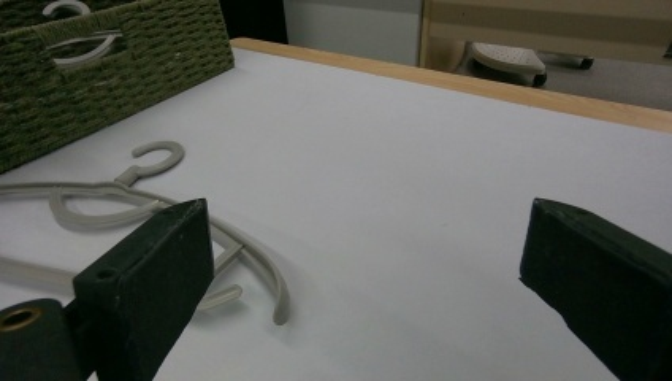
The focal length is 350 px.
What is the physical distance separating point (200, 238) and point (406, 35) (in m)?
1.555

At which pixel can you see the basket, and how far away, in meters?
[119,72], 0.421 meters

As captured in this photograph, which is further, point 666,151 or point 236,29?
point 236,29

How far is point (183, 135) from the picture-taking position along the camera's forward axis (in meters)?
0.402

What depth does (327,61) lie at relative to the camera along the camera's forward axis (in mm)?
575

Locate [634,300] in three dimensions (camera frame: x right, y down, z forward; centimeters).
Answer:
(5.7, 2.1, 6.5)

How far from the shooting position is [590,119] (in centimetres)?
36.0

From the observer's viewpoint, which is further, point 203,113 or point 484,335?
point 203,113

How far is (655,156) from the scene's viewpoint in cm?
30.9

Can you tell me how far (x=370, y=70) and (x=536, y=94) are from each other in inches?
9.06

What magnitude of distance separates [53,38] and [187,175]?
8.37 inches

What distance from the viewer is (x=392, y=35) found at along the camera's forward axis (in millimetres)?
1481

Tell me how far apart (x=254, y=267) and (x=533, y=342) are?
0.183 metres

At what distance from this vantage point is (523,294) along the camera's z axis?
0.217m

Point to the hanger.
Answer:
(262, 262)

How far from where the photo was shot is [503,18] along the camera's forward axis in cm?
126.0

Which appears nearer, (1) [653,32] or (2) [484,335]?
(2) [484,335]

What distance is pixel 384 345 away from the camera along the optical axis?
0.200 meters

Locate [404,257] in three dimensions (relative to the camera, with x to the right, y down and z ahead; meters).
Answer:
(0.050, 0.049, 0.247)
